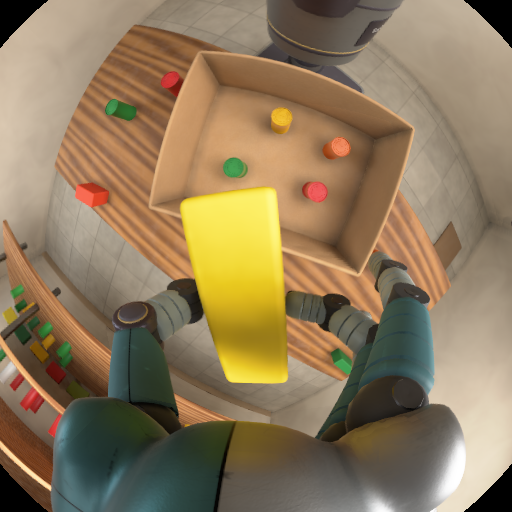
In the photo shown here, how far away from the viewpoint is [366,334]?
119mm

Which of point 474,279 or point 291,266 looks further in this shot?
point 474,279

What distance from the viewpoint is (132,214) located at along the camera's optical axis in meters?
0.679

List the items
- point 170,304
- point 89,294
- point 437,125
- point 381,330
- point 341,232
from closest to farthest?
point 381,330, point 170,304, point 341,232, point 437,125, point 89,294

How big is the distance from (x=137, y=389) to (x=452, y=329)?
2310mm

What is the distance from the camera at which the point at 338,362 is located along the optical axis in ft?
2.592

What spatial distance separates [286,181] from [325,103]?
0.281 meters

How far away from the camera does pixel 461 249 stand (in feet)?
4.248

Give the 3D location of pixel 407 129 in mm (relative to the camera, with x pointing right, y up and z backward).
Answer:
(393, 328, -333)

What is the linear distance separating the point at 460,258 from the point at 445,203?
2.374 feet

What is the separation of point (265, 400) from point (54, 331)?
8.514 ft

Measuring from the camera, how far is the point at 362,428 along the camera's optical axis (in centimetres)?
3.4

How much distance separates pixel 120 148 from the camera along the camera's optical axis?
58.0 cm

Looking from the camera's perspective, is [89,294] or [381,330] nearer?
[381,330]

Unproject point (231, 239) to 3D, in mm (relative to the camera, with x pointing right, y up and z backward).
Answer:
(-14, 10, -116)

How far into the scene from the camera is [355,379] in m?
0.086

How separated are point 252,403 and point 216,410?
1.876 feet

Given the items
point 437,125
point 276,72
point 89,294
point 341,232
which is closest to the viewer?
point 276,72

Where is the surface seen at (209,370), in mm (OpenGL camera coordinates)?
(-556, -1369, -2061)

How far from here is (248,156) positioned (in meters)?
0.575

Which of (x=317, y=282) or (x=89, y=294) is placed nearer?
(x=317, y=282)

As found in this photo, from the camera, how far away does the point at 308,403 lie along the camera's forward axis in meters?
2.076

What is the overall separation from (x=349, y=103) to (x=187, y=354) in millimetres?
2439
